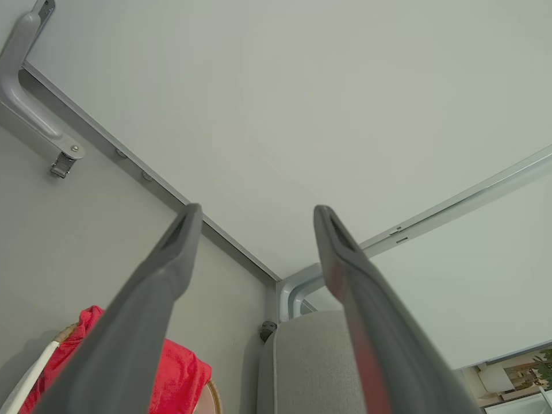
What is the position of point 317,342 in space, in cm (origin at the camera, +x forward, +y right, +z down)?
(67.6, 10.2, 33.2)

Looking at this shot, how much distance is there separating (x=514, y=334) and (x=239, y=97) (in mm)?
1470

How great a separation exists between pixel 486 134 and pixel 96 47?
0.967 meters

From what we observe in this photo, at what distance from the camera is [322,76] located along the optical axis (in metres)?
0.660

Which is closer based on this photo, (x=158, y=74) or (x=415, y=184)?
(x=158, y=74)

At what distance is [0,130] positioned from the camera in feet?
1.852

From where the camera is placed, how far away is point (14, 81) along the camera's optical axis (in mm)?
525

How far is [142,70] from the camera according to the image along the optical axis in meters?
0.645

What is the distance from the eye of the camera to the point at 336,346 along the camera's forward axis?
648 millimetres

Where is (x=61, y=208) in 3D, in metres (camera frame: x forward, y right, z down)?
(0.590, -0.490, 0.002)

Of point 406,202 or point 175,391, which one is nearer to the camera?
point 175,391

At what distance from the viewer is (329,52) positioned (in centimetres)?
63.1

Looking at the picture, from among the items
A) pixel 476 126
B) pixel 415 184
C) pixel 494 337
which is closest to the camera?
pixel 476 126

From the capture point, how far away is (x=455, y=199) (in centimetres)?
84.7

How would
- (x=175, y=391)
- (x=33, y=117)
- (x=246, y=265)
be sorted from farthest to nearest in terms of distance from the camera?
(x=246, y=265)
(x=33, y=117)
(x=175, y=391)

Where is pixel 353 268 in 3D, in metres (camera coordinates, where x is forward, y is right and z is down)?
(0.084, 0.023, 0.018)

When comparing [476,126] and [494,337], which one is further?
[494,337]

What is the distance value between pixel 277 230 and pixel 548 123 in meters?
0.741

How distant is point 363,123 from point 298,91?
0.604 feet

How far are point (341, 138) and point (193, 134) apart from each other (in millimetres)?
386

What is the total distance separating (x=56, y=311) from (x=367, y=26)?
2.756ft

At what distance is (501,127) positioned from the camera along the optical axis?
71.8 cm

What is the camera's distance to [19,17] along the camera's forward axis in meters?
0.454
